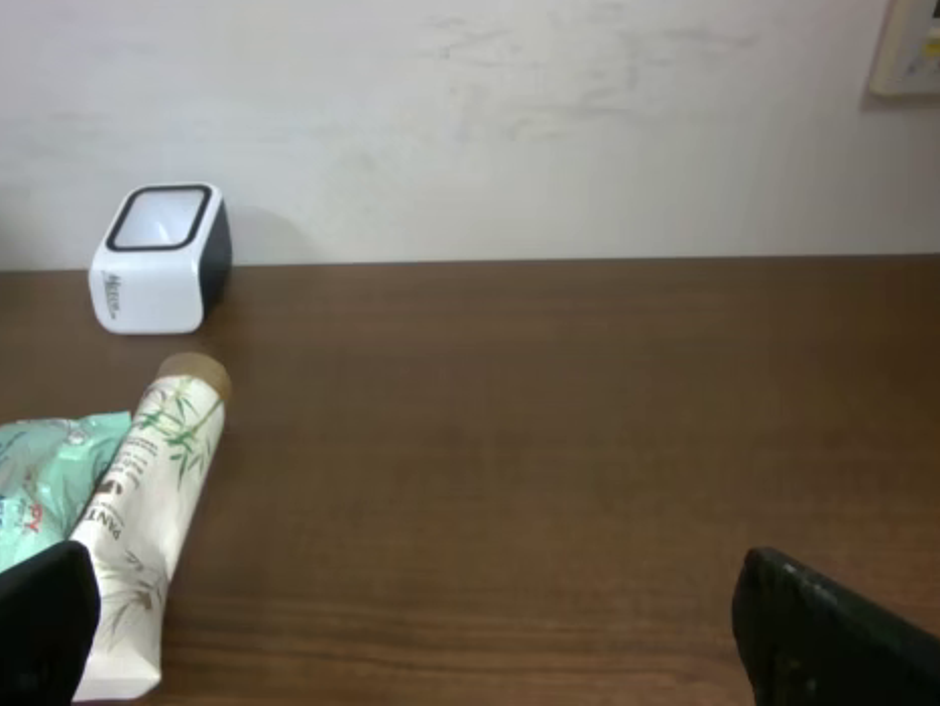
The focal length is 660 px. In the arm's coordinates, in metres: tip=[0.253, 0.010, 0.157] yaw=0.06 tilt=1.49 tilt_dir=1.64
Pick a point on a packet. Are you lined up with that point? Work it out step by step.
Packet: pixel (7, 513)
Where the gripper would land if lowered vertically: below the image
Gap right in the image ≈ -0.192 m
Gap up in the image ≈ 0.152 m
Image right, in the arm's axes = (cos(yaw), sin(yaw)) = (cos(0.06), sin(0.06)) = (0.998, 0.060)
Image up, in the arm's axes = (-sin(yaw), cos(yaw)) = (-0.060, 0.998)
Move = gap right * image right + gap up * image up = -0.192 * (0.998, 0.060) + 0.152 * (-0.060, 0.998) = (-0.201, 0.140) m
New position = tip + move = (0.253, 0.010) + (-0.201, 0.140) = (0.052, 0.150) m
Distance to move = sqrt((-0.201)^2 + 0.140^2) = 0.245 m
Lined up (within 0.02 m)? 0.245 >= 0.02, so no
